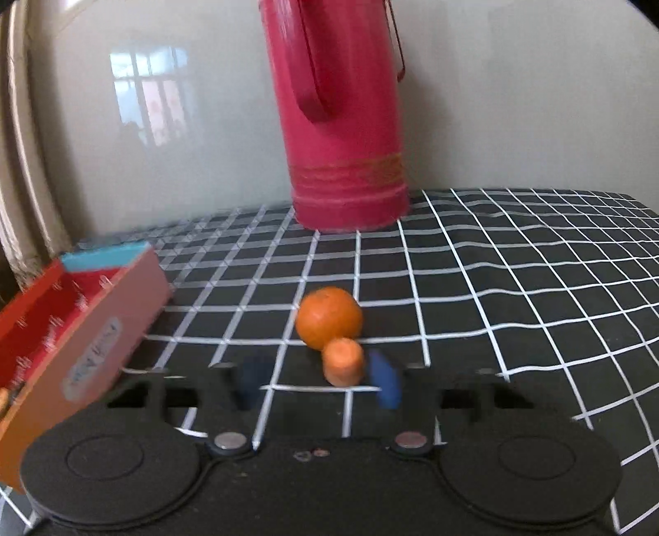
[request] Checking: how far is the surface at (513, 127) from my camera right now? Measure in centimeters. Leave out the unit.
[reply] 37.0
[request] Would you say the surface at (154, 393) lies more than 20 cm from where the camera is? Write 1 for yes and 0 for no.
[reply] 0
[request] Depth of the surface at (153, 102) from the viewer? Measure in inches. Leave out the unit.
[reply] 15.9
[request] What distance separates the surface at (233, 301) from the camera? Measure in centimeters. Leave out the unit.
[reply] 25.9
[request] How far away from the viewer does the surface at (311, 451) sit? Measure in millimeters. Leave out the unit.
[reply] 57
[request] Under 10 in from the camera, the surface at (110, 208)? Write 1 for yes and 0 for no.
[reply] 0
